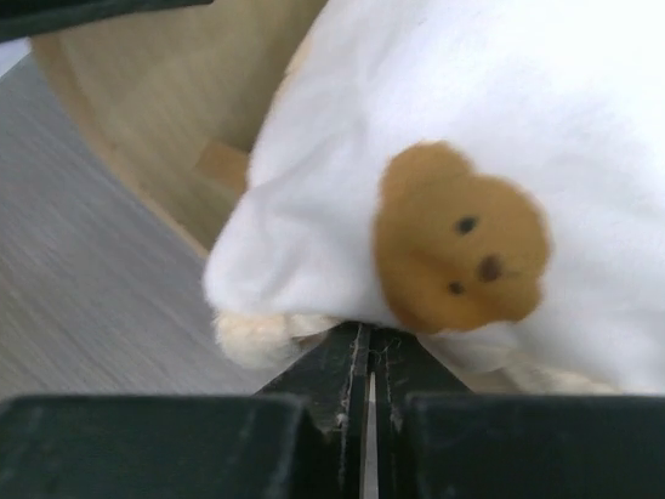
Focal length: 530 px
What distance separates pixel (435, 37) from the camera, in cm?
Its depth is about 9.5 cm.
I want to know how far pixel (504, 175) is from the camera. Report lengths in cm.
Around 9.3 cm.
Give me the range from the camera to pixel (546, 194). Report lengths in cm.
About 9.1 cm from the camera.
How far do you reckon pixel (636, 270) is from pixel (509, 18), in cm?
Just about 5.0 cm.
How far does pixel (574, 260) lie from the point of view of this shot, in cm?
Depth: 9.2 cm.
